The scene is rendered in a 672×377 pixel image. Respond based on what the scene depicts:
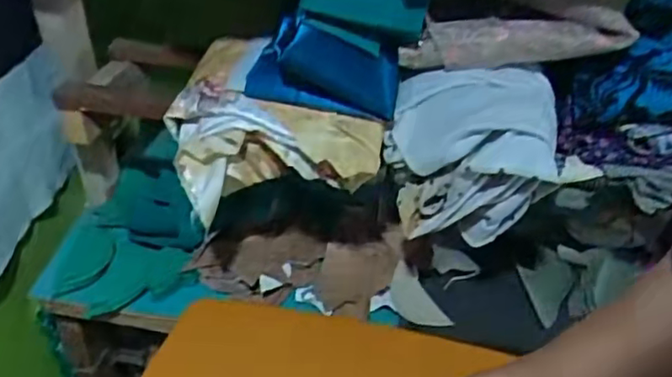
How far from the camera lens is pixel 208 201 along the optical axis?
719 mm

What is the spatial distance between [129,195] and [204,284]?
0.710 ft

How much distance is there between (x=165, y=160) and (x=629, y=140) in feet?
2.56

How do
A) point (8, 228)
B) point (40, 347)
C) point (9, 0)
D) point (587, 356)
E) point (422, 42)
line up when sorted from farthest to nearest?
1. point (40, 347)
2. point (8, 228)
3. point (9, 0)
4. point (422, 42)
5. point (587, 356)

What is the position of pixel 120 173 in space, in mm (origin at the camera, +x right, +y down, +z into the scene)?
(-352, -24, 1045)

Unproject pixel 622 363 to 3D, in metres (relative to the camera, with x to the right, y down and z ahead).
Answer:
(0.167, 0.102, 0.371)

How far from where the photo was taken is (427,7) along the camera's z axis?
0.69m

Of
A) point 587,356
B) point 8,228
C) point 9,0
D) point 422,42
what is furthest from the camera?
point 8,228

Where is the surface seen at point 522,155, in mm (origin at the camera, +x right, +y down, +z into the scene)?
(192, -34, 659)

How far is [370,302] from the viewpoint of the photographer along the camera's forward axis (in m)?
0.93

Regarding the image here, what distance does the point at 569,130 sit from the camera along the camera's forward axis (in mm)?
743

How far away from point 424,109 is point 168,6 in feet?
2.04

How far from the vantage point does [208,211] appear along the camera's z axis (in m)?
0.72

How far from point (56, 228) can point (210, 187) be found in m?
0.49

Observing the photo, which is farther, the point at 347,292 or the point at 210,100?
the point at 347,292

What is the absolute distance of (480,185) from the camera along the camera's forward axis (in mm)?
699

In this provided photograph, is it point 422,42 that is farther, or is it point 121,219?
point 121,219

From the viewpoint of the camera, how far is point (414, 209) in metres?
0.74

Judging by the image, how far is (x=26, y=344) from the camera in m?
1.04

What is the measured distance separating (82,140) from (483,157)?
551 mm

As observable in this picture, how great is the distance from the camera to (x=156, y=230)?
959 millimetres

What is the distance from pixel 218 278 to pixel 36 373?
399 mm

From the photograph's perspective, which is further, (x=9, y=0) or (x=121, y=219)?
(x=121, y=219)
